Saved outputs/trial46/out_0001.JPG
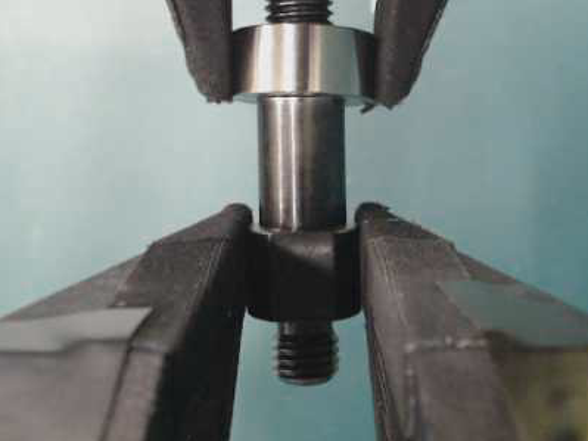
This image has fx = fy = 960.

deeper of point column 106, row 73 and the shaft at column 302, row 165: Point column 106, row 73
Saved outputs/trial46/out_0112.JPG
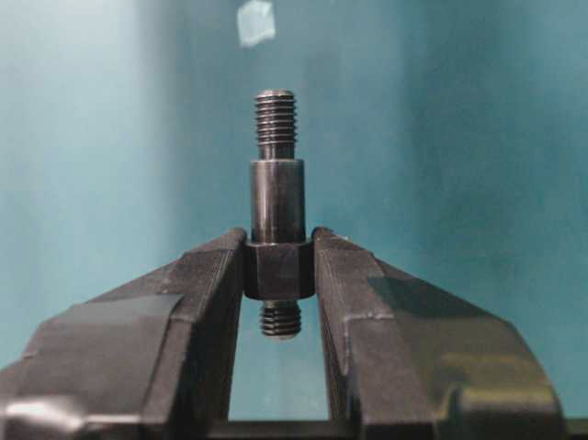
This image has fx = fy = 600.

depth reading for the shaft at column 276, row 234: 6.1 inches
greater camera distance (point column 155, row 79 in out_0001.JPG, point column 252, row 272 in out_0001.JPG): Point column 155, row 79 in out_0001.JPG
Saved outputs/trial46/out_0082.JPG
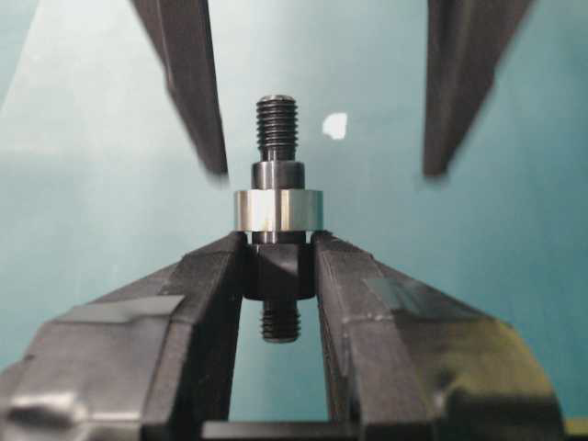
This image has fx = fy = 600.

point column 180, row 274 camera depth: 4.1 inches
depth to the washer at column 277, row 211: 5.9 inches
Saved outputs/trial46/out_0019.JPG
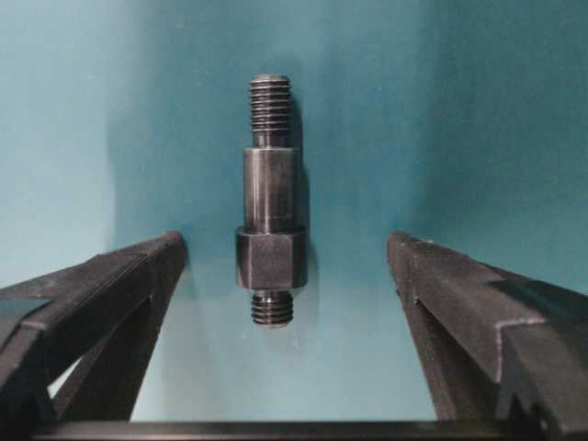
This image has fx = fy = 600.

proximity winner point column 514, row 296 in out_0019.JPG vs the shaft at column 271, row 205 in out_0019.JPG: Point column 514, row 296 in out_0019.JPG
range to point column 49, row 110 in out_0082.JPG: 12.6 inches
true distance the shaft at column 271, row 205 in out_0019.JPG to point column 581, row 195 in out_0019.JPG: 3.5 inches
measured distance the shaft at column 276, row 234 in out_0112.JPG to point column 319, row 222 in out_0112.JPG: 1.8 inches
